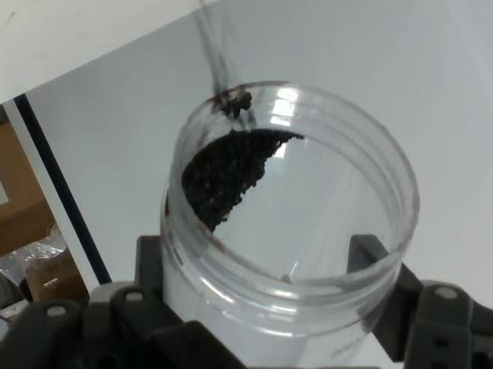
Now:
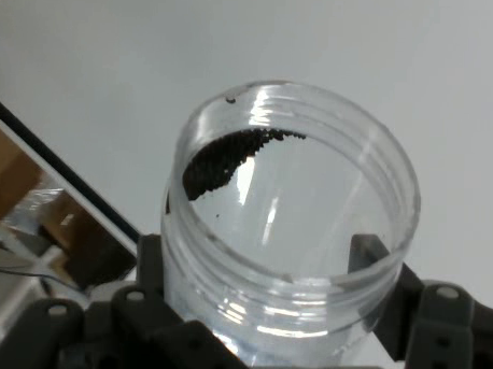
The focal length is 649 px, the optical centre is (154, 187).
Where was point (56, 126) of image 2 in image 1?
[86, 192]
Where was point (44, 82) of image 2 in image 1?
[93, 148]
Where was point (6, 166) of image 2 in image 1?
[23, 209]
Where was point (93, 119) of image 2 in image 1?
[123, 199]
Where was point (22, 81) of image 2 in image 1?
[72, 139]
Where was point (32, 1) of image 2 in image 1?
[113, 74]
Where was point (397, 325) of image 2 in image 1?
on the gripper
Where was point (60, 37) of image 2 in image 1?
[125, 114]
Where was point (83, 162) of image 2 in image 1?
[97, 235]
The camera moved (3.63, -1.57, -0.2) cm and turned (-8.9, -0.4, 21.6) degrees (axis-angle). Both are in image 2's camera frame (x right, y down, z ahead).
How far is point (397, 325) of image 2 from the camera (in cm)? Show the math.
Same point in image 1: it moves with the camera, so can't triangulate
Depth: about 16.4 cm
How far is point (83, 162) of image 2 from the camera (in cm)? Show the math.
Same point in image 1: (97, 235)
Lens distortion: small
Without the rotation = (97, 235) rotated by (8.9, 0.4, -21.6) degrees = (104, 153)
Parallax in x = 104 - 83 = 21 px
Pixels from centre = 104 - 154 = -50 px
Depth = (focal length * move right - pixels from centre * move ahead) / parallax = (649 * 3.63 - (-50) * (-0.2)) / 21 = (2355.87 - 10) / 21 = 2345.87 / 21 = 111.7 cm
